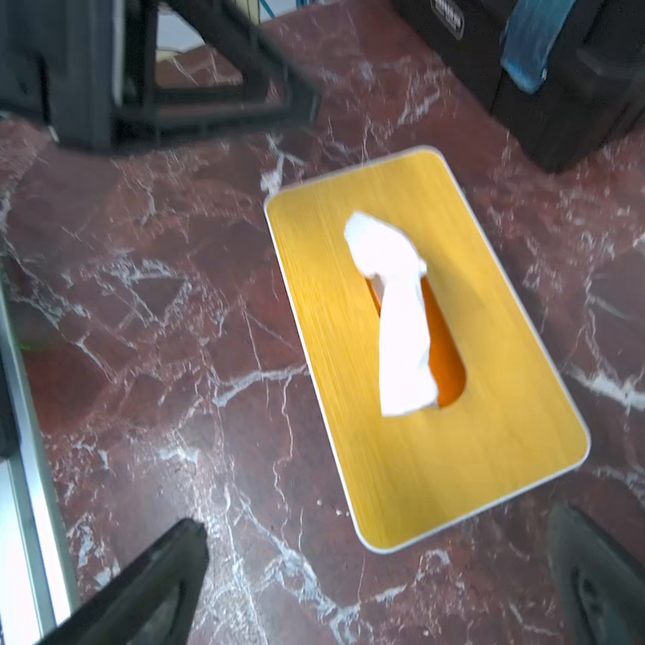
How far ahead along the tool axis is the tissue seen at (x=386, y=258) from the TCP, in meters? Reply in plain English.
The tissue seen at (x=386, y=258) lies ahead of the gripper tips, along the gripper axis, by 0.096 meters.
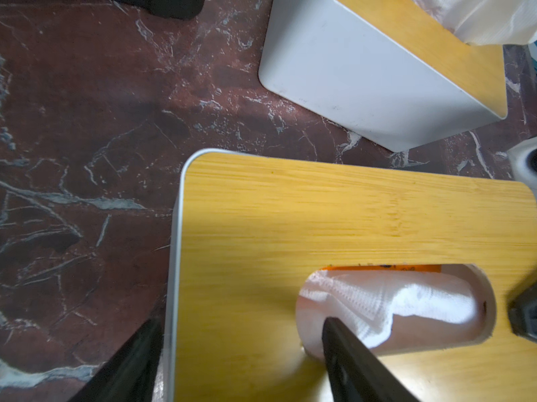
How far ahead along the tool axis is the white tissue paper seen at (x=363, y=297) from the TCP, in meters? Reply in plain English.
The white tissue paper seen at (x=363, y=297) lies ahead of the gripper tips, along the gripper axis, by 0.010 meters.
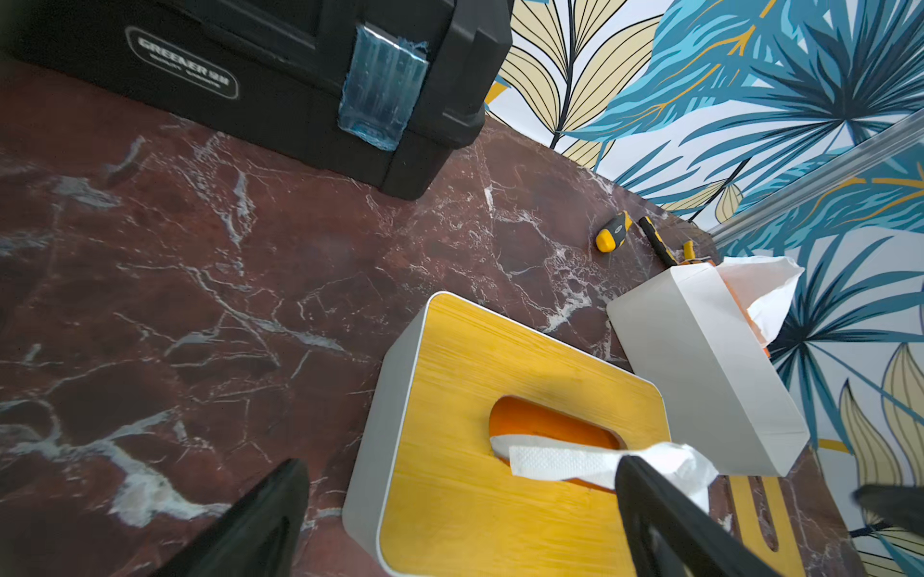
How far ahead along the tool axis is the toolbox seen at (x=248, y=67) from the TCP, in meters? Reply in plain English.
The toolbox seen at (x=248, y=67) lies ahead of the gripper tips, along the gripper axis, by 0.195 meters.
